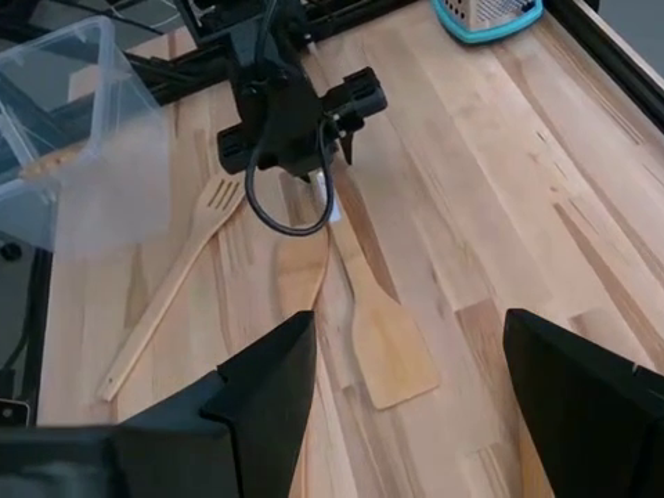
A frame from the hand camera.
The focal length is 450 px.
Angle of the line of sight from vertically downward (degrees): 34 deg
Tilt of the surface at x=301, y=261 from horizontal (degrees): 1 deg
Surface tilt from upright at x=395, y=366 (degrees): 90 deg
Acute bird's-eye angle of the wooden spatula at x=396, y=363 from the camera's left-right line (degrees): 72 deg
